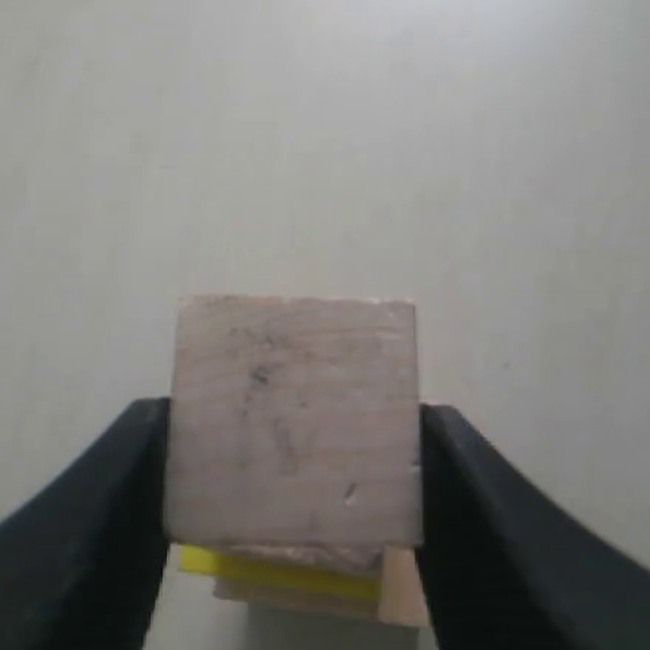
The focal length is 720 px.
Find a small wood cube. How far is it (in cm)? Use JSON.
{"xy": [293, 442], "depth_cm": 10.6}
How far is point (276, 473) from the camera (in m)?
0.092
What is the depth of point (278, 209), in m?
0.433
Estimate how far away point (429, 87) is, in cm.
45.7
